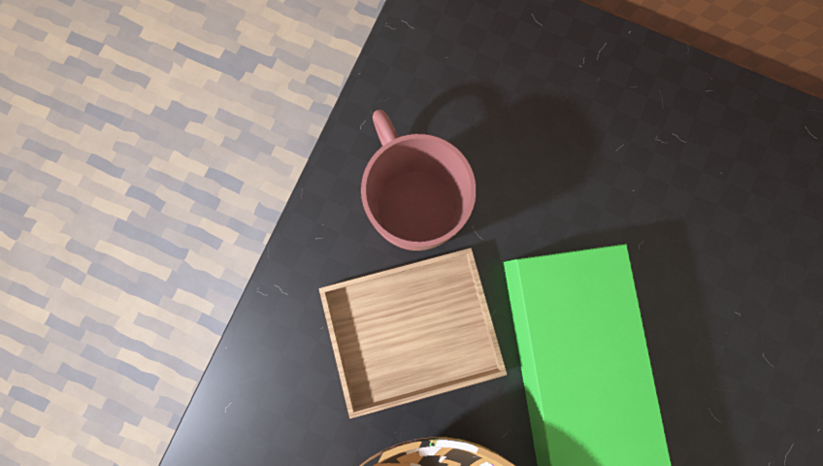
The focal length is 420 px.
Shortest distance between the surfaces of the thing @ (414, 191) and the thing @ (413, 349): 0.8 cm
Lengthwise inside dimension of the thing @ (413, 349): 12.1 cm
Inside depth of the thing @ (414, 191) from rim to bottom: 7.3 cm
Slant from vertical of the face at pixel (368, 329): 90 deg
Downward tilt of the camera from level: 83 deg
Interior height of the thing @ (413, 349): 1.3 cm
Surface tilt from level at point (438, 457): 48 deg
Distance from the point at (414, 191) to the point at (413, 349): 13.5 cm
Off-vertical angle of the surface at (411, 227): 90 deg
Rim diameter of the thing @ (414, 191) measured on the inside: 7.3 cm
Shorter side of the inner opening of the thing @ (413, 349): 9.7 cm
